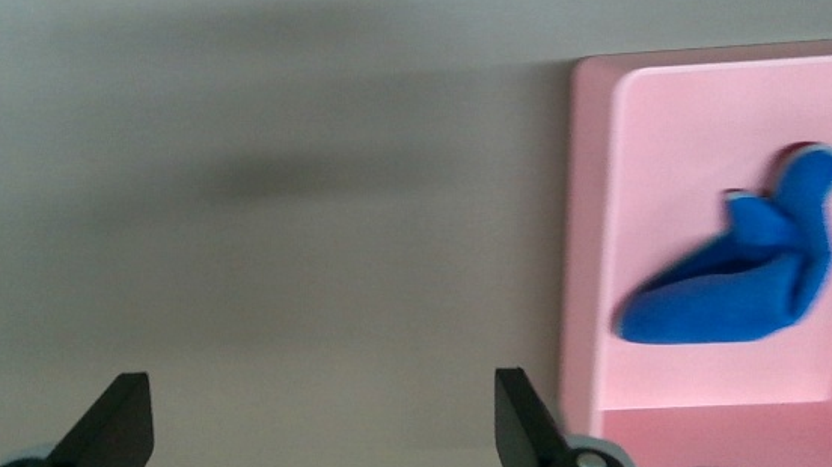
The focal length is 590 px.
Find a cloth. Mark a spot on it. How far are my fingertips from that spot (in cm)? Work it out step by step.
Where the fingertips would meet: at (325, 378), depth ~ 16.4 cm
Cloth: at (737, 285), depth ~ 38.6 cm
Forward = object depth - fingertip depth = 38.6 - 16.4 = 22.2 cm
Right of the fingertips ~ 26.1 cm
Down from the fingertips ~ 2.0 cm
Distance = sqrt(forward**2 + right**2 + down**2) = sqrt(22.2**2 + 26.1**2 + 2.0**2) = 34.3 cm
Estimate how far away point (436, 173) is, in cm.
43.0
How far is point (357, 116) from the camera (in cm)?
41.8
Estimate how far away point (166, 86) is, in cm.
41.5
